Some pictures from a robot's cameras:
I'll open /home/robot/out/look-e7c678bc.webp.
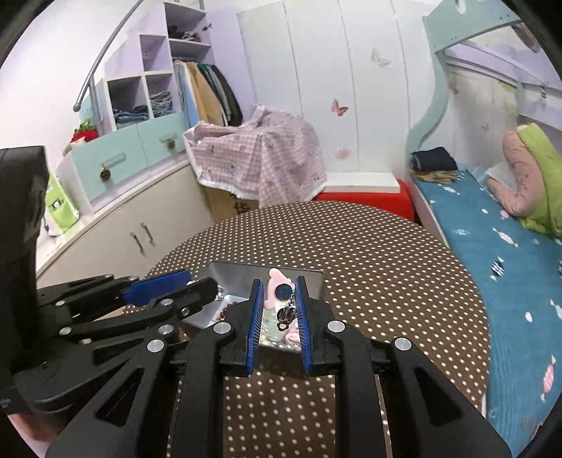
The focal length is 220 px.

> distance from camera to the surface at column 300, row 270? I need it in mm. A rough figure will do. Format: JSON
{"estimate_mm": 227}
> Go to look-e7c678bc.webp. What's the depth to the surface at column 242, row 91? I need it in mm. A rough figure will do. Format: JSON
{"estimate_mm": 1385}
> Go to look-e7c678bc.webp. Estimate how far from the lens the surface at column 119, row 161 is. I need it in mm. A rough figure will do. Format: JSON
{"estimate_mm": 756}
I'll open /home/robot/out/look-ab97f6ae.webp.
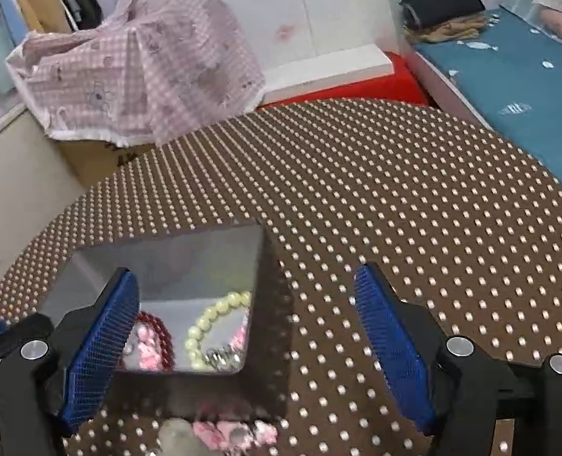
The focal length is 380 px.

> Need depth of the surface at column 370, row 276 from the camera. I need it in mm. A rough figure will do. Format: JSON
{"estimate_mm": 112}
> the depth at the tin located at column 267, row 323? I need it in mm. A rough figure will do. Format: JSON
{"estimate_mm": 182}
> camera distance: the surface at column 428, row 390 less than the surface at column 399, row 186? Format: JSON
{"estimate": true}
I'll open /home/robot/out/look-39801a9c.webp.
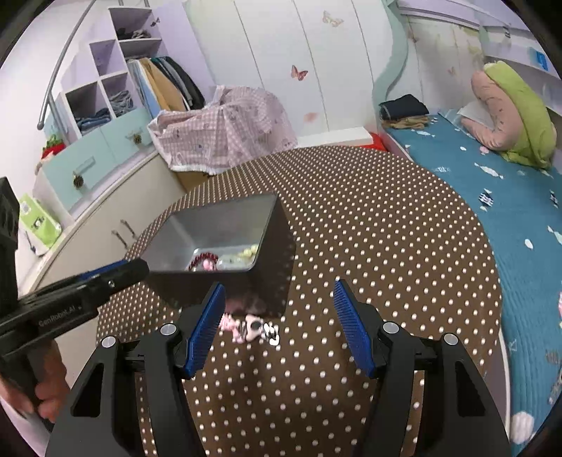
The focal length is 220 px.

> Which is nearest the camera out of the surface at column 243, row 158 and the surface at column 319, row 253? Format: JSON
{"estimate": "surface at column 319, row 253"}
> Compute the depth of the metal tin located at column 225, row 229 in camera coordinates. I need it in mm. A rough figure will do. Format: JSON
{"estimate_mm": 250}
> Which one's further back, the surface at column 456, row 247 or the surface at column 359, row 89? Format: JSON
{"estimate": "surface at column 359, row 89"}
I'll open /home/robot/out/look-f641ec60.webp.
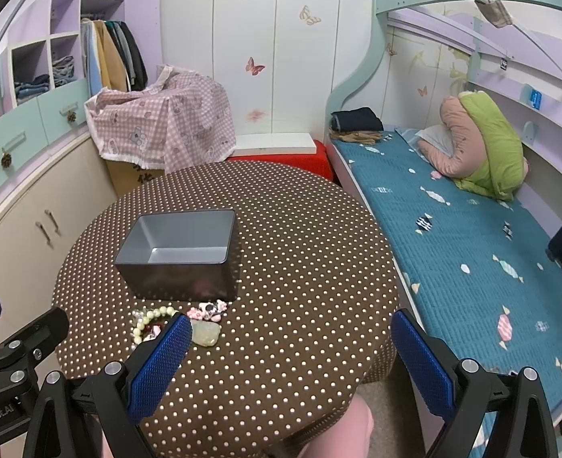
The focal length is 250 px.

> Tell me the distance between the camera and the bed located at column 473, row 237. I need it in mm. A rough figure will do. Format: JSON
{"estimate_mm": 805}
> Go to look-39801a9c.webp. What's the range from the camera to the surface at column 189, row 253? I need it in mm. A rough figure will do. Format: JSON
{"estimate_mm": 272}
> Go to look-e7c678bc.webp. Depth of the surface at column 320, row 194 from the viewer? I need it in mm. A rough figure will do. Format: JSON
{"estimate_mm": 1423}
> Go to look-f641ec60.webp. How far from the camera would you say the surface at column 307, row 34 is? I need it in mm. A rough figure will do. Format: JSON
{"estimate_mm": 1262}
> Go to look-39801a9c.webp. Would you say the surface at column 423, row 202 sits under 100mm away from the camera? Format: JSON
{"estimate": false}
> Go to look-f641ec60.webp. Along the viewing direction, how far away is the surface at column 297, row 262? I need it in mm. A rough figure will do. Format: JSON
{"estimate_mm": 337}
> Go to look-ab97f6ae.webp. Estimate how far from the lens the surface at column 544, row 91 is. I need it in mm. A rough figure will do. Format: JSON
{"estimate_mm": 824}
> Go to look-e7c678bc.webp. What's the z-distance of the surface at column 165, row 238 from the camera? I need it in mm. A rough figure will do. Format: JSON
{"estimate_mm": 955}
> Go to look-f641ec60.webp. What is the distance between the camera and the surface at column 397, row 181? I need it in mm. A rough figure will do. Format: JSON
{"estimate_mm": 1122}
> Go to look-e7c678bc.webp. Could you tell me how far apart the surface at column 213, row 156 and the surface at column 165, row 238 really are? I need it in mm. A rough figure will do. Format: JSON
{"estimate_mm": 475}
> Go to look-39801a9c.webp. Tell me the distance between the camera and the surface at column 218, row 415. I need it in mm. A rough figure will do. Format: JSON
{"estimate_mm": 121}
